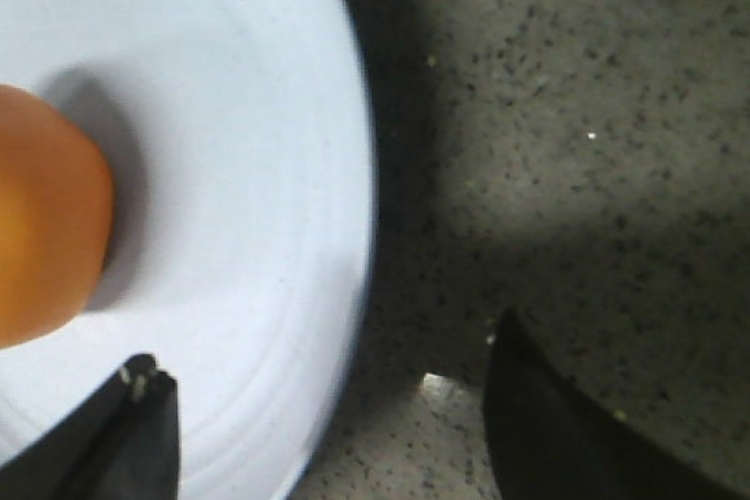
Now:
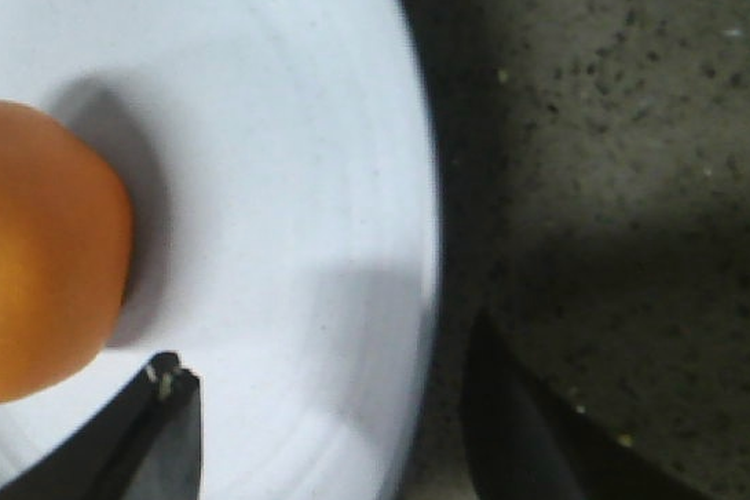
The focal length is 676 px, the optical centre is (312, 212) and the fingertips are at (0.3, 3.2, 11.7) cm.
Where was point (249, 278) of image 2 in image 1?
[218, 240]
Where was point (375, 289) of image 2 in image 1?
[325, 244]
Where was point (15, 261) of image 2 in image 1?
[12, 216]
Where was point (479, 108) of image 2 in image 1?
[413, 87]
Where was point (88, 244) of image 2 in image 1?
[76, 205]
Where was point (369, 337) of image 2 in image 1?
[320, 285]
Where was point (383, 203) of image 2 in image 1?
[333, 170]
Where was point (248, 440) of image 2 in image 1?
[215, 384]
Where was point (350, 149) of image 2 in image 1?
[305, 125]
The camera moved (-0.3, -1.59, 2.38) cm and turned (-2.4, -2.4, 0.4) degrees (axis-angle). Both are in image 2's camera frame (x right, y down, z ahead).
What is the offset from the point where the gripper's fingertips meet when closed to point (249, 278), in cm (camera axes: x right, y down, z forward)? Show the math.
In image 1: (218, 240)
Lens distortion: small
Without the rotation = (218, 240) rotated by (2.4, 2.4, -0.4) degrees = (247, 212)
Parallax in y = 212 - 278 = -66 px
Pixels from centre = 212 - 212 = 0 px
Depth = (focal length * move down - pixels from centre * move ahead) / parallax = (676 * (-1.59) - 0 * 2.38) / (-66) = (-1074.84 - 0) / (-66) = -1074.84 / (-66) = 16.3 cm
Right of the camera = (x - centre x) * depth / focal length = (249 - 312) * 16.3 / 676 = -1.5 cm
Down from the camera = (y - centre y) * depth / focal length = (278 - 212) * 16.3 / 676 = 1.6 cm
From the fingertips = (right, down, depth) - fingertips = (-1.5, 1.6, 16.3) - (0.3, 3.2, 11.7) = (-1.8, -1.6, 4.6) cm
Is that point where the fingertips would close? no
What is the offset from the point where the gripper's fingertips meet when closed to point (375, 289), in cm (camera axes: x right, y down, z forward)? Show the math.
In image 1: (325, 244)
Lens distortion: small
Without the rotation = (325, 244) rotated by (2.4, 2.4, -0.4) degrees = (353, 215)
Parallax in y = 215 - 289 = -74 px
Pixels from centre = 215 - 212 = 3 px
Depth = (focal length * move down - pixels from centre * move ahead) / parallax = (676 * (-1.59) - 3 * 2.38) / (-74) = (-1074.84 - 7.14) / (-74) = -1081.98 / (-74) = 14.6 cm
Right of the camera = (x - centre x) * depth / focal length = (375 - 312) * 14.6 / 676 = 1.4 cm
Down from the camera = (y - centre y) * depth / focal length = (289 - 212) * 14.6 / 676 = 1.7 cm
From the fingertips = (right, down, depth) - fingertips = (1.4, 1.7, 14.6) - (0.3, 3.2, 11.7) = (1.1, -1.5, 2.9) cm
Is that point where the fingertips would close? no
